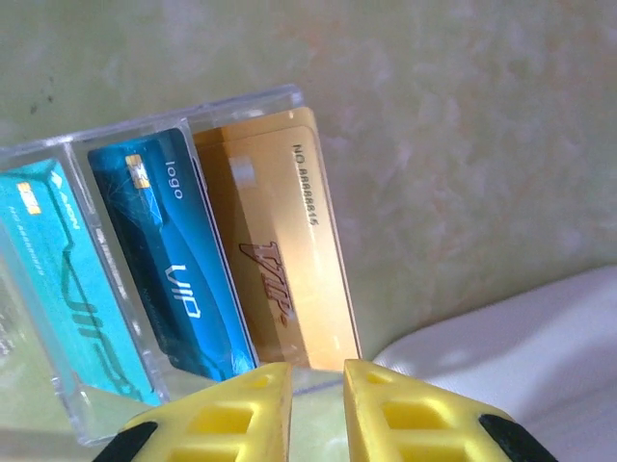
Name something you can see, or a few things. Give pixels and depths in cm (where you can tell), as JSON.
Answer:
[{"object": "clear plastic tray", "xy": [246, 99]}, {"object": "white case", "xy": [521, 366], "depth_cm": 17.0}, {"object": "teal card", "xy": [58, 279], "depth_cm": 13.5}, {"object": "gold card", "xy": [281, 250], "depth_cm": 12.5}, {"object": "blue card", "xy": [174, 261], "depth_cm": 12.8}]

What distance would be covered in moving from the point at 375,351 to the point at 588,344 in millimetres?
103

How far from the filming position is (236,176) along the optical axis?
0.401 feet

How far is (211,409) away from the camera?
0.231 feet

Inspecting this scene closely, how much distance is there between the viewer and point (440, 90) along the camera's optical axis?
0.188 meters

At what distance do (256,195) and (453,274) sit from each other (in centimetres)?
14.2

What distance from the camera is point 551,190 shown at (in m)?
0.222

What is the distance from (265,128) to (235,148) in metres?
0.013

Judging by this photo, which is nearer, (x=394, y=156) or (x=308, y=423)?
(x=394, y=156)

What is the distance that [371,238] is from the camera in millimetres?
195

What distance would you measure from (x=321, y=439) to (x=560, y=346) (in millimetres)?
137

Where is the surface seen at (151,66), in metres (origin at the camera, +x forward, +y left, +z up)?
(0.151, 0.064, 0.067)

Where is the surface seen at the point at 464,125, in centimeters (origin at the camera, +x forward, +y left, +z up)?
(19.6, -8.0, 5.6)

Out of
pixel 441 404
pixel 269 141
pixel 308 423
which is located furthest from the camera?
pixel 308 423

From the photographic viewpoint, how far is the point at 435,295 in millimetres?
215

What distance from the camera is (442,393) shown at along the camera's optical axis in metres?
0.071

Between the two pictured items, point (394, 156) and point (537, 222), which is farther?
point (537, 222)

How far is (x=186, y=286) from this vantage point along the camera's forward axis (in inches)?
5.09
